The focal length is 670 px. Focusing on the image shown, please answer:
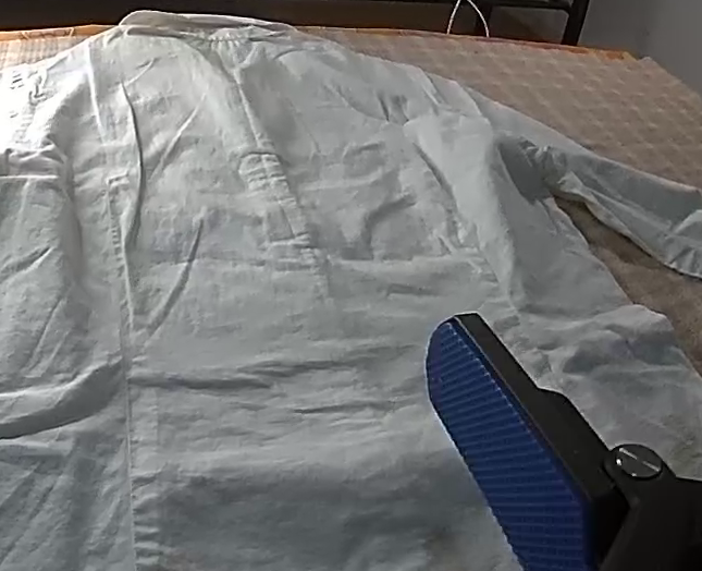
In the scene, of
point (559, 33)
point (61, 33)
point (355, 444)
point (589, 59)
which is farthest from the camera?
point (559, 33)

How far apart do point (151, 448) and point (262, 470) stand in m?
0.053

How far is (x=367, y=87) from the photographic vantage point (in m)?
0.596

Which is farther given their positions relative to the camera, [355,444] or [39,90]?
[39,90]

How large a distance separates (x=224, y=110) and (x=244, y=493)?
33.2cm

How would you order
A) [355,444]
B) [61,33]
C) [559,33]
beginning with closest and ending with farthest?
[355,444] < [61,33] < [559,33]

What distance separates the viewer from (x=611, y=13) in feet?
5.042

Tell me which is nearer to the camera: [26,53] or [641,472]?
[641,472]

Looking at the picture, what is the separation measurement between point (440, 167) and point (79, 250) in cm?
28.4

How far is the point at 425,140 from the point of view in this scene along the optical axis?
0.549 meters

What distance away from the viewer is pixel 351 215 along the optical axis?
0.465 metres

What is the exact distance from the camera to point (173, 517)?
0.276 m

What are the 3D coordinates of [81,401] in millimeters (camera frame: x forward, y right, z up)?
(305, -127, -61)

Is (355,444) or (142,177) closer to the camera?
(355,444)

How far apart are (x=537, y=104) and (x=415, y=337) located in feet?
1.413

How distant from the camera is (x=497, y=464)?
0.100 m

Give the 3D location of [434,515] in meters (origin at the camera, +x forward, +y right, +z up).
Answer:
(0.303, 0.045, -0.109)

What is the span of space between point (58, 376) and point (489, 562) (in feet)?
0.757

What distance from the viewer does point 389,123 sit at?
563mm

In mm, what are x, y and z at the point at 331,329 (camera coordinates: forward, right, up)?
(379, -10, -25)

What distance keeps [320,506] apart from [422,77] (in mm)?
463

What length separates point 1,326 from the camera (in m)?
0.328

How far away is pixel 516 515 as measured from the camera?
9.4 cm
